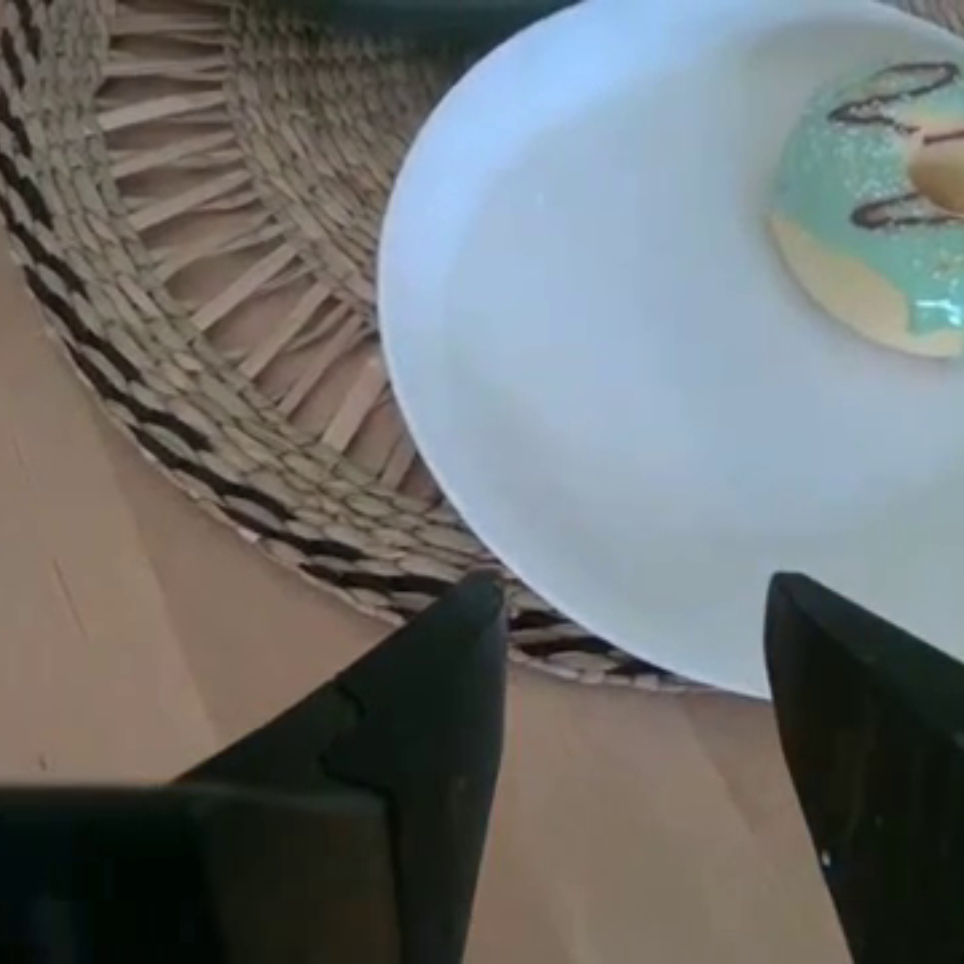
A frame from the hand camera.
In a 1x2 grid whose cells are indexed by decreasing x, which cell contains the green donut at (938, 164), column 0 or column 1?
A: column 0 B: column 1
A
Which side of the image centre is crowded by the green donut at (938, 164), right or left?
A: right B: left
A
